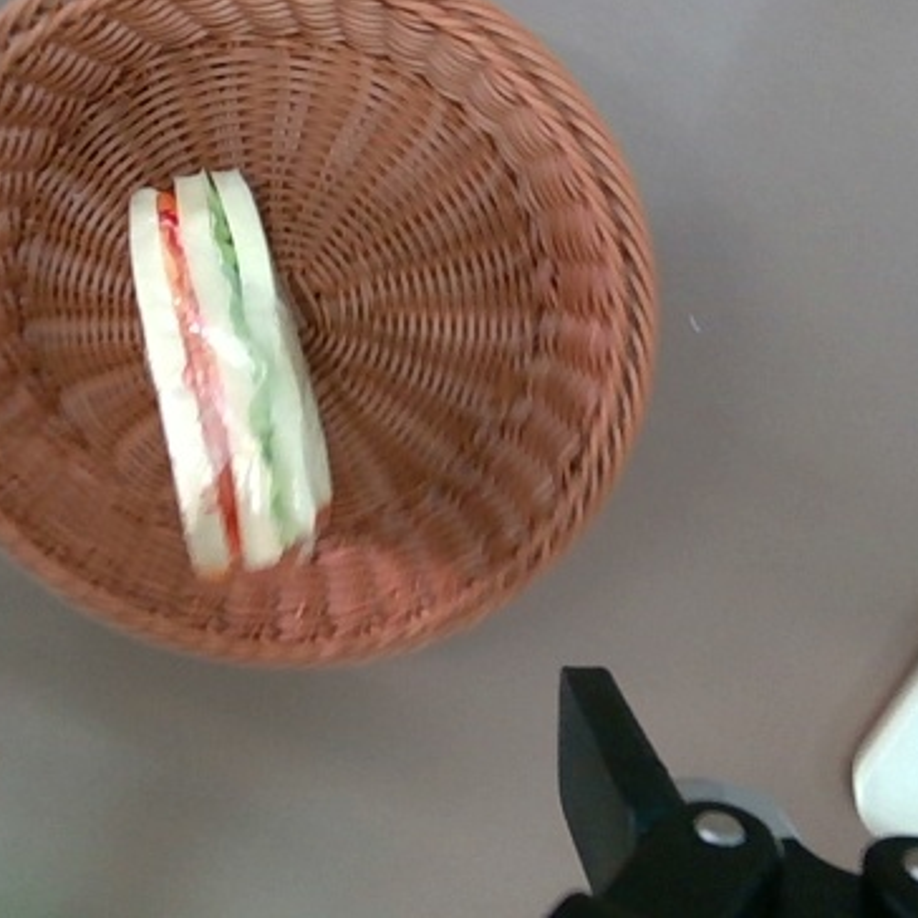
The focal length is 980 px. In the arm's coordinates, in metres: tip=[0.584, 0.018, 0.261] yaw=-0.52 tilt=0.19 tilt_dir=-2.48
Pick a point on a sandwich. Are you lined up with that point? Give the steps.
Sandwich: at (230, 377)
Where the gripper would land: (347, 250)
Error right in the image ≈ -0.037 m
Error up in the image ≈ -0.026 m
Image right, in the arm's axes = (cos(yaw), sin(yaw)) = (cos(-0.52), sin(-0.52)) = (0.868, -0.497)
Image up, in the arm's axes = (-sin(yaw), cos(yaw)) = (0.497, 0.868)
Move = error right × image right + error up × image up = -0.037 × (0.868, -0.497) + (-0.026) × (0.497, 0.868) = (-0.045, -0.004) m
New position = tip + move = (0.584, 0.018) + (-0.045, -0.004) = (0.539, 0.014) m
Distance to move = √((-0.045)² + (-0.004)²) = 0.045 m
Lined up (within 0.02 m)? 0.045 ≥ 0.02, so no
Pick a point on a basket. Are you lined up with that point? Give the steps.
Basket: at (482, 213)
Where the gripper would land: (347, 250)
Error right in the image ≈ 0.054 m
Error up in the image ≈ 0.016 m
Image right, in the arm's axes = (cos(yaw), sin(yaw)) = (cos(-0.52), sin(-0.52)) = (0.868, -0.497)
Image up, in the arm's axes = (-sin(yaw), cos(yaw)) = (0.497, 0.868)
Move = error right × image right + error up × image up = 0.054 × (0.868, -0.497) + 0.016 × (0.497, 0.868) = (0.055, -0.013) m
New position = tip + move = (0.584, 0.018) + (0.055, -0.013) = (0.639, 0.005) m
Distance to move = √(0.055² + (-0.013)²) = 0.057 m
Lined up (within 0.02 m)? 0.057 ≥ 0.02, so no
